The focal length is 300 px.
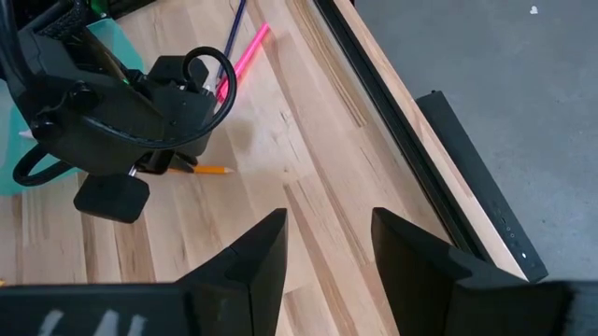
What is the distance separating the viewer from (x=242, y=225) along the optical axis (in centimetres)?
35.6

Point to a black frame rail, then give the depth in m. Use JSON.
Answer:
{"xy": [411, 149], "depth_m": 0.348}

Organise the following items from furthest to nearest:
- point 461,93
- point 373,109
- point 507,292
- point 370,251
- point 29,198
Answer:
point 461,93 → point 29,198 → point 373,109 → point 370,251 → point 507,292

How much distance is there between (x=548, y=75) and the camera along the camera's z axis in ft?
4.09

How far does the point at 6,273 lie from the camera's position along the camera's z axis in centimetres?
39.1

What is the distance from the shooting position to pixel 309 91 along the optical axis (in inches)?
15.82

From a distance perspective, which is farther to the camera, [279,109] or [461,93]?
[461,93]

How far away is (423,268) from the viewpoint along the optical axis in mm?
70

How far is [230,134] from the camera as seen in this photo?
40.1cm

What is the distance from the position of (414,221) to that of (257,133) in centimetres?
21.8

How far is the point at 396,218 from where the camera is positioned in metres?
0.10

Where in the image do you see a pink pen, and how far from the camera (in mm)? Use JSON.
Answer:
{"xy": [250, 51], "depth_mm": 436}

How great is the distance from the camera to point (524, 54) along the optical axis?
4.261ft

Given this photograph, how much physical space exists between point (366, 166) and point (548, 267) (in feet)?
3.48

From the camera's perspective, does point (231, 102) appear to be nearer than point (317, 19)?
Yes

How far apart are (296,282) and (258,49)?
32.3 centimetres

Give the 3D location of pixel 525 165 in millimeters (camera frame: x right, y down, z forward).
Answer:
(843, -9, 1142)

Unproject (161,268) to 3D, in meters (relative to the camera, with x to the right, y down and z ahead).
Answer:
(-0.169, 0.119, 0.357)

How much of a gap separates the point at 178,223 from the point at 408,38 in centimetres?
142.2
